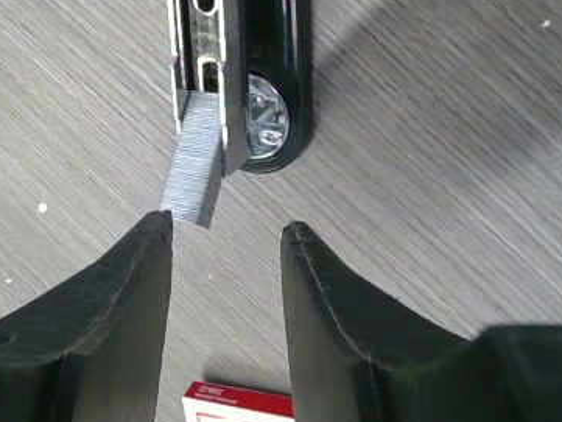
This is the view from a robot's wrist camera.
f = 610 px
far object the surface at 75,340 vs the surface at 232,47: The surface at 232,47
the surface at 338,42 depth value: 7 inches
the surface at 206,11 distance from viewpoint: 6 inches
